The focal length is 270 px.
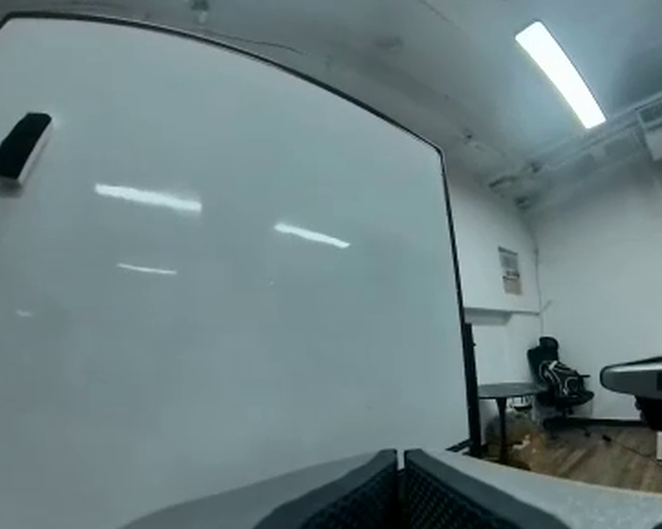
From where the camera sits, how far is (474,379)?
0.644 metres

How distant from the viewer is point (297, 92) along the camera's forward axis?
25.32 inches

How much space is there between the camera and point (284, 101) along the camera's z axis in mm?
620

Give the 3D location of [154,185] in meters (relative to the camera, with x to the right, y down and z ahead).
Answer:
(-0.300, -0.138, 0.455)

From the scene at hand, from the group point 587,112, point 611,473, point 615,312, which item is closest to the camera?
point 611,473

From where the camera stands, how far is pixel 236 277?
1.530 ft

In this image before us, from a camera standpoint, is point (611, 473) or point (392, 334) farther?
point (611, 473)

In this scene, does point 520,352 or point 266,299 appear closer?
point 266,299

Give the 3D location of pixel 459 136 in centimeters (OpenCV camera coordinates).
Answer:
(122.5, -134.2, 253.4)

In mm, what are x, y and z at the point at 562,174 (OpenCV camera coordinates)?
(3137, -1436, 3049)

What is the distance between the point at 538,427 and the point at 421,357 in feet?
9.654

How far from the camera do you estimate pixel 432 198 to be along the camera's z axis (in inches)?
30.44

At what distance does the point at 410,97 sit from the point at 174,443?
107.12 inches

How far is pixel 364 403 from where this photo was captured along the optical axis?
1.592ft

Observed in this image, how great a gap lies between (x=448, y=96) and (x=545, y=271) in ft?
8.623

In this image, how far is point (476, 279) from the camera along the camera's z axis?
8.568 ft

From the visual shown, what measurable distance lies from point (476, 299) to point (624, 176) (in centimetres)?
258.9

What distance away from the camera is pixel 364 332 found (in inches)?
21.16

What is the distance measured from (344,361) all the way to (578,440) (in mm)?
3210

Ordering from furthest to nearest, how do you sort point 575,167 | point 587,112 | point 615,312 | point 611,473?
point 575,167 > point 615,312 > point 587,112 > point 611,473

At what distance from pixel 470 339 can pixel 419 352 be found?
208mm

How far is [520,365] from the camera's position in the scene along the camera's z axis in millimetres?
2657

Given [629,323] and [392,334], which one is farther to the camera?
[629,323]
